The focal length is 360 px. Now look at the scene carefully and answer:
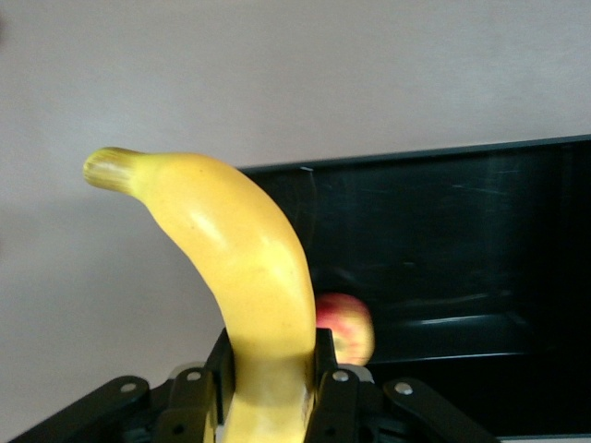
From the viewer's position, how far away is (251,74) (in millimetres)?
330

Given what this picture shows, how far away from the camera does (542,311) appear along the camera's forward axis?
367 millimetres

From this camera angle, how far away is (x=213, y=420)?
11.1 cm

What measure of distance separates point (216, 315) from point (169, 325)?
2.19 inches

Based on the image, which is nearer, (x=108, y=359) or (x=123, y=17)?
(x=123, y=17)

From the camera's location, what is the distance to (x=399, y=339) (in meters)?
0.38

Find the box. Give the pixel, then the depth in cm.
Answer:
[443,221], 35.1 cm

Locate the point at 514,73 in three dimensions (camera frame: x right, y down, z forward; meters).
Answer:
(0.195, -0.137, 0.319)

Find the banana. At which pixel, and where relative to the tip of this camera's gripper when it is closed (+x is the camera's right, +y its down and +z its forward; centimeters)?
(242, 277), offset (-0.9, -4.4, -4.1)

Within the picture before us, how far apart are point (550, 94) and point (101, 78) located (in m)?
0.42

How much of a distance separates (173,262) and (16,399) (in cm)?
27.3

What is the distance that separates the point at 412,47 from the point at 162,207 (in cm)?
28.8

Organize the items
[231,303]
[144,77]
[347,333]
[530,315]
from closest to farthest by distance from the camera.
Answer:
[231,303]
[347,333]
[144,77]
[530,315]

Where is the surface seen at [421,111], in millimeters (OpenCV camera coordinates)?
(114, -106, 330)

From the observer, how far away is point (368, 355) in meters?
0.32

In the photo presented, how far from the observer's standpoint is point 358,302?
34.7cm

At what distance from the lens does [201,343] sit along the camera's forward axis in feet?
1.31

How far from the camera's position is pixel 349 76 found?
32.7cm

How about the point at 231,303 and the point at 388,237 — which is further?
the point at 388,237
